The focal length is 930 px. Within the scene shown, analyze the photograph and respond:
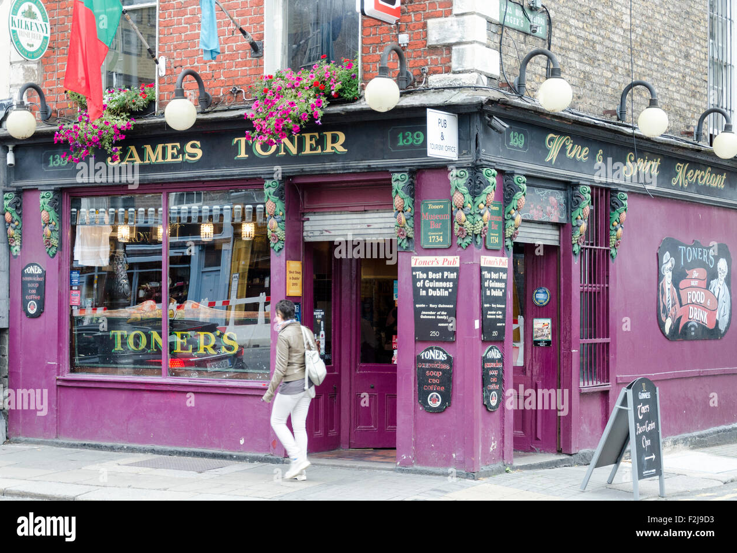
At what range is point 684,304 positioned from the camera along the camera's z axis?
13022 mm

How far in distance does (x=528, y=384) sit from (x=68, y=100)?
6.98 metres

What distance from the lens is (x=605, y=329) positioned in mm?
11626

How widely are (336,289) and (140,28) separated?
4.20 metres

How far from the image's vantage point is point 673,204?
42.2ft

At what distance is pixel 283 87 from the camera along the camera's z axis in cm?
1035

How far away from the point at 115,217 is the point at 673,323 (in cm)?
762

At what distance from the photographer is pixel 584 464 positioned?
11.1 metres

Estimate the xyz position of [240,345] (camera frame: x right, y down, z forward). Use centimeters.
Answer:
(-155, 83, 1122)

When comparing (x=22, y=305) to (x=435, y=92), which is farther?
(x=22, y=305)

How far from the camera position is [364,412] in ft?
38.0

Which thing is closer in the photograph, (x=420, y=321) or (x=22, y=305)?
(x=420, y=321)

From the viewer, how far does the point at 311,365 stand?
31.1ft

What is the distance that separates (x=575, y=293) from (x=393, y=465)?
2.99m

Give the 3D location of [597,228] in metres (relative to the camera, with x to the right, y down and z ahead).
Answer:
(2.86, -0.60, 11.62)

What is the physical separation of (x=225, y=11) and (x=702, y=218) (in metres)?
7.37

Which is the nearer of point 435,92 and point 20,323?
point 435,92

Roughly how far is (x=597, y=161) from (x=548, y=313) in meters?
1.97

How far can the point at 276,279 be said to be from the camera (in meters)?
10.8

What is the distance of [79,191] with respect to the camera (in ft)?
40.1

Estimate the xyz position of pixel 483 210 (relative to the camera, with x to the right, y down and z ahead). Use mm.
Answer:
(1200, -683, 9683)
